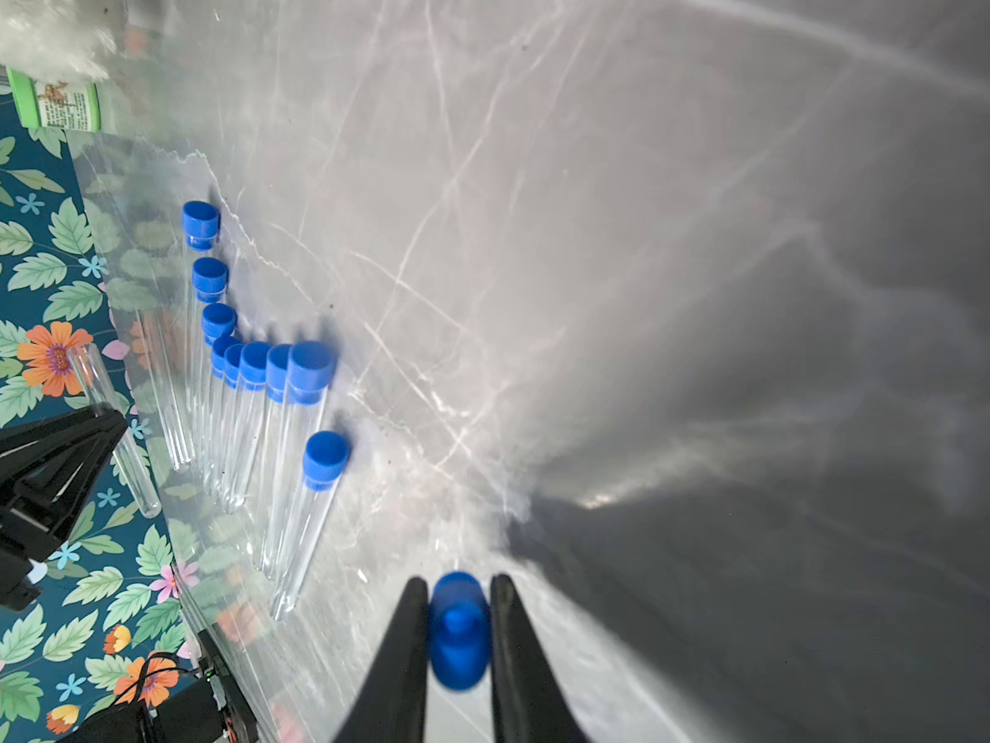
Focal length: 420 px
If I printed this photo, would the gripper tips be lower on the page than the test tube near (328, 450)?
Yes.
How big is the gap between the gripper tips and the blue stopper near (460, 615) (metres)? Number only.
0.013
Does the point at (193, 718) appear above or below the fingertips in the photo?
Below.
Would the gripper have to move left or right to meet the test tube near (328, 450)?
left
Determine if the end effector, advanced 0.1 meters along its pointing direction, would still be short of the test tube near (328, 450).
No.
